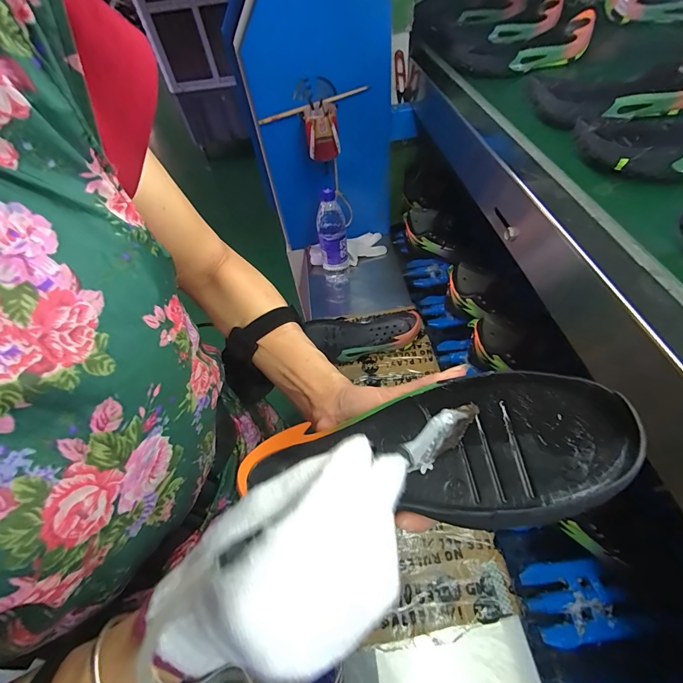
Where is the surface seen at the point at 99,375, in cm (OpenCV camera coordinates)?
(-11.9, 1.7, 17.5)

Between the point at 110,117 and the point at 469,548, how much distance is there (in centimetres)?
62.0

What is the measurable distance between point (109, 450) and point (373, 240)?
85.0cm

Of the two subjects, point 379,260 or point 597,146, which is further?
point 379,260

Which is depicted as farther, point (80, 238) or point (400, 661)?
point (400, 661)

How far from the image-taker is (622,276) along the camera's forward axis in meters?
0.297

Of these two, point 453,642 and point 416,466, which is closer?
point 416,466

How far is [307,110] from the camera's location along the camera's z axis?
719 mm

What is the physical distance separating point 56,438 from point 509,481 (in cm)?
23.4

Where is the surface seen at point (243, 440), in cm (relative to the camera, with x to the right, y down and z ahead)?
(-10.5, 10.6, 38.1)

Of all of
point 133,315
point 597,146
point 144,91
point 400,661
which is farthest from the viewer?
point 400,661

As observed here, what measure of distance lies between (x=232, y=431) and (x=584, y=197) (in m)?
0.447

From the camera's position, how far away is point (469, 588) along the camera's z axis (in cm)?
48.2

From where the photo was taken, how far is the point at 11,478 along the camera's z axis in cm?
15.3

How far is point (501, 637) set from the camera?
451 mm

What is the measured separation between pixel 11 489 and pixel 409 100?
2.981 feet

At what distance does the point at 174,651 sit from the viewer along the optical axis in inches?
7.55

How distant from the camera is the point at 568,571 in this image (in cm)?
51.6

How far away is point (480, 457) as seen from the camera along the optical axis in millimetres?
222

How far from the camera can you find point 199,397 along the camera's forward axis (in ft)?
0.845

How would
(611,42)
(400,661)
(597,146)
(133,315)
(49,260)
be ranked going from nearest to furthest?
(49,260)
(133,315)
(597,146)
(400,661)
(611,42)

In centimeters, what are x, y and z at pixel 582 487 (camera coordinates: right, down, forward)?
(12.1, 7.3, 17.9)

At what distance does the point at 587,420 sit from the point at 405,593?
423 millimetres
